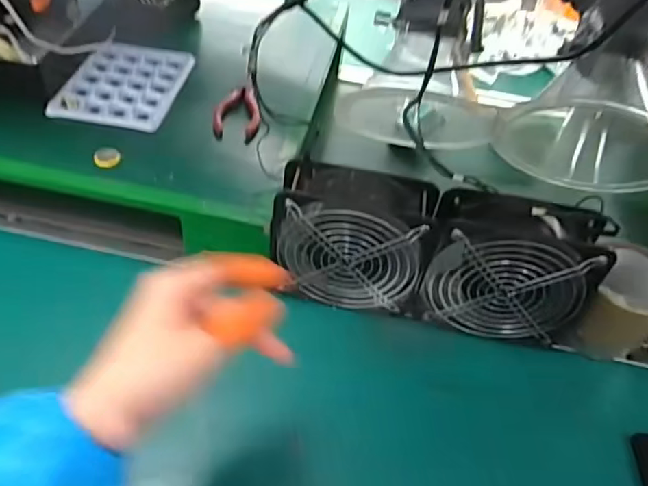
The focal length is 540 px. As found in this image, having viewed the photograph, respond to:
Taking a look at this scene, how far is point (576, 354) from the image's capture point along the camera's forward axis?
22.10 inches

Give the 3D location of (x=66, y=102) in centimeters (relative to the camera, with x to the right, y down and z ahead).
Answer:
(-29.1, -15.9, 59.7)

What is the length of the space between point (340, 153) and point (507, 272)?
366 millimetres

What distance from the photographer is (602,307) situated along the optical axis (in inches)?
19.95

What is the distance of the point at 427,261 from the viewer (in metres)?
0.506

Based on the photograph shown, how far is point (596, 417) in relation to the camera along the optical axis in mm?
548

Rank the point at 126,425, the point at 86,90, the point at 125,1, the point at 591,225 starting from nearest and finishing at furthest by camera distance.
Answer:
1. the point at 126,425
2. the point at 591,225
3. the point at 86,90
4. the point at 125,1

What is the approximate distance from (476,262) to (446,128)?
0.316m

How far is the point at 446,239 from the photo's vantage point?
0.484 metres

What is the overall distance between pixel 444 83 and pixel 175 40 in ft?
1.298

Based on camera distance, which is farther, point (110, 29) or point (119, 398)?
point (110, 29)

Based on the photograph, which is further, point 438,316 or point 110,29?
point 110,29

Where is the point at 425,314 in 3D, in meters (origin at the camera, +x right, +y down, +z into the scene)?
(0.102, 0.073, 0.562)

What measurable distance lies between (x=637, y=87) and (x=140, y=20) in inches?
23.20

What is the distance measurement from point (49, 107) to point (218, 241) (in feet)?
0.842

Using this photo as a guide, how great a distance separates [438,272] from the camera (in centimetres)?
51.3

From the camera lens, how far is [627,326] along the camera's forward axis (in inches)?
20.65

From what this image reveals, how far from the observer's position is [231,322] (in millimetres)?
337

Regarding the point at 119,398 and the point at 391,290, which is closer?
the point at 119,398

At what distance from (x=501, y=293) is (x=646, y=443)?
0.174 metres

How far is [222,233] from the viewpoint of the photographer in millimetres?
527

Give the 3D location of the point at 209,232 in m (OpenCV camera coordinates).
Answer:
(-0.114, -0.011, 0.531)

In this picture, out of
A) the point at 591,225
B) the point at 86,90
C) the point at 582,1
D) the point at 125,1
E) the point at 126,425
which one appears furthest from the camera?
the point at 125,1
